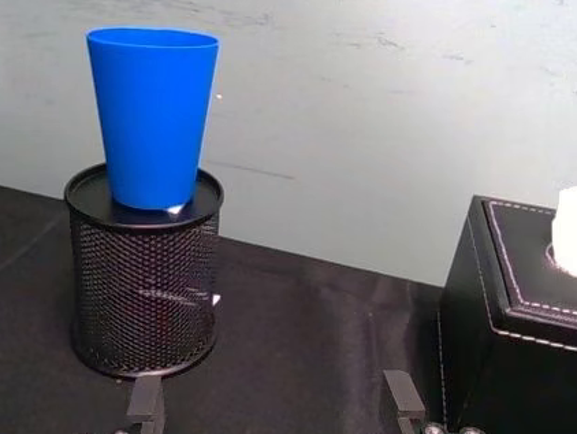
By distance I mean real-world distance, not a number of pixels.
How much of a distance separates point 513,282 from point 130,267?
176mm

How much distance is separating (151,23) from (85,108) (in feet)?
0.54

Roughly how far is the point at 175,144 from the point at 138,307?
0.09 m

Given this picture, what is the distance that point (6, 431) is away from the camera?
0.807 feet

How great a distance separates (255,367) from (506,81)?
438mm

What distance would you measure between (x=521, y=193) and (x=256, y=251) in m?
0.36

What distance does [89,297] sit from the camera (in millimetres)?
273

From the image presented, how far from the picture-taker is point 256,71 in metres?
0.65

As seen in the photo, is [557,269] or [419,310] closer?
[557,269]

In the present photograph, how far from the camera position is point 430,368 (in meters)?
0.33

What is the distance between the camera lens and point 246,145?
697mm

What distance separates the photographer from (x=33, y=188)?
0.82 m

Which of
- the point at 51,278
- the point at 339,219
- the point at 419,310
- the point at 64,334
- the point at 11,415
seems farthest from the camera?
the point at 339,219

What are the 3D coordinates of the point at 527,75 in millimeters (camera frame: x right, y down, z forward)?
(246, -147, 584)

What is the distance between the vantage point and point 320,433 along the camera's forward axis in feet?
0.91

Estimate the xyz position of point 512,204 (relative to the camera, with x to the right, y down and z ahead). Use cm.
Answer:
(13.2, -0.7, 33.4)

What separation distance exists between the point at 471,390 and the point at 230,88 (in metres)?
0.51

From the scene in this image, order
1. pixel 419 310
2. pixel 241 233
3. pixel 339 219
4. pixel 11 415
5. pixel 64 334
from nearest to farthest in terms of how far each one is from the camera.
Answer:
pixel 11 415 < pixel 64 334 < pixel 419 310 < pixel 339 219 < pixel 241 233

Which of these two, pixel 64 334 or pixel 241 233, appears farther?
pixel 241 233

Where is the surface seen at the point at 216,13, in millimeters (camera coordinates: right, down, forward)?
(-86, -243, 634)

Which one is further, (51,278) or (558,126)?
(558,126)

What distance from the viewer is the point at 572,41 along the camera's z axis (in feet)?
1.84

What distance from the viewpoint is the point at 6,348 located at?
295 mm
